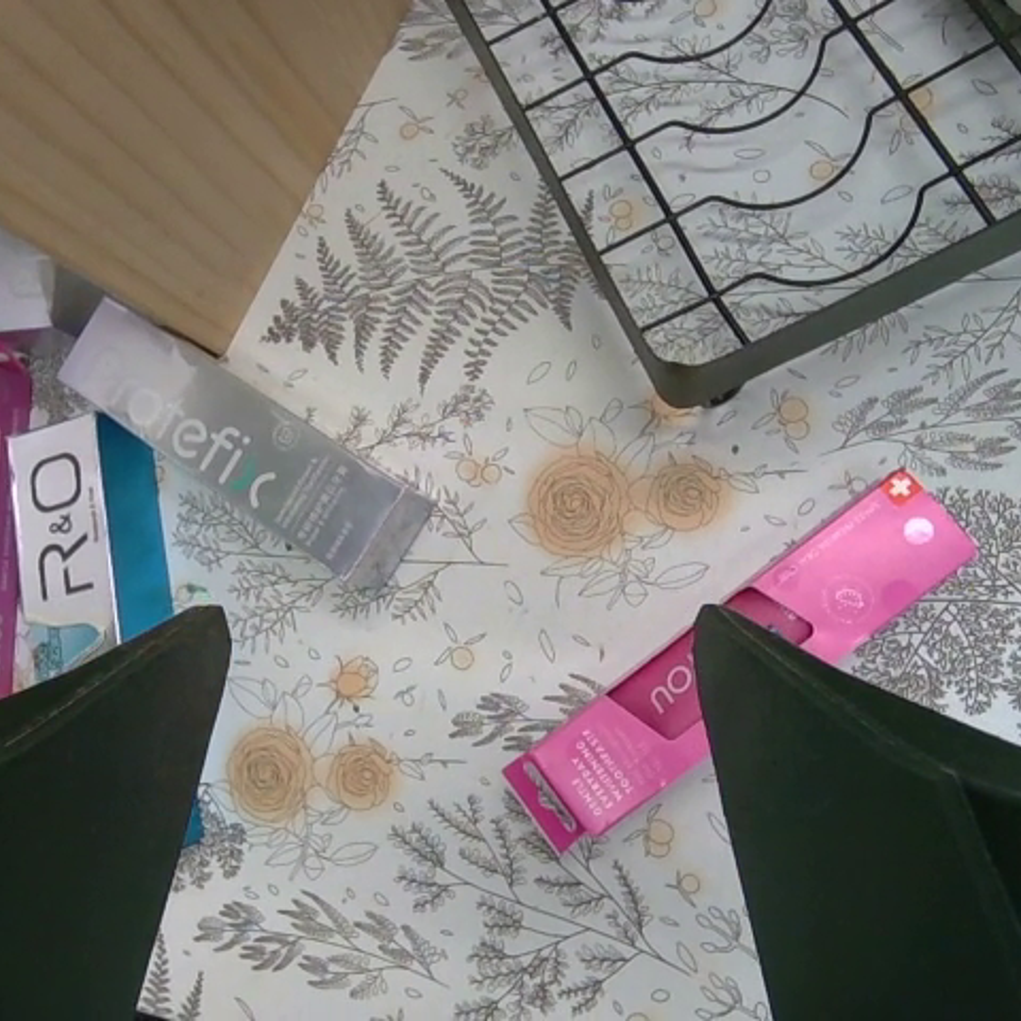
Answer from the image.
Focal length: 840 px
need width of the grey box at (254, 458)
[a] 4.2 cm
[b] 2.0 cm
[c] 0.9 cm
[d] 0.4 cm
a
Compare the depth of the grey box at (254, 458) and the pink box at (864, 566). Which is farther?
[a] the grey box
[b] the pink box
a
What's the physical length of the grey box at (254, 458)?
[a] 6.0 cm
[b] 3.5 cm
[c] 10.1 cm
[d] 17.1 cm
d
